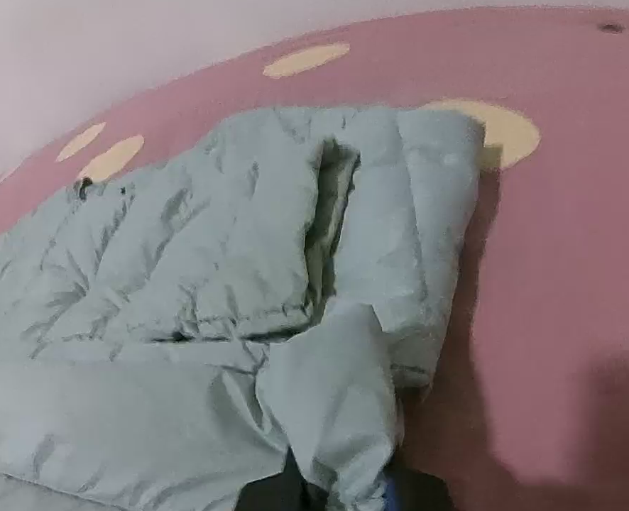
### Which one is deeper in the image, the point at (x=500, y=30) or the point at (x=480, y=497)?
I'd go with the point at (x=500, y=30).

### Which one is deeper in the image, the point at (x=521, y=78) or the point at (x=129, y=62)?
I'd go with the point at (x=129, y=62).

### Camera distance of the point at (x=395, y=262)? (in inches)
Its depth is about 6.4 in.

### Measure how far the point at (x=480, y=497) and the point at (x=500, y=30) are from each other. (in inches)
roughly 19.6 in

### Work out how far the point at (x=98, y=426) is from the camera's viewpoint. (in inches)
5.4 in.

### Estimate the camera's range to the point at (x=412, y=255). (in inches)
I'd say 6.4 in.

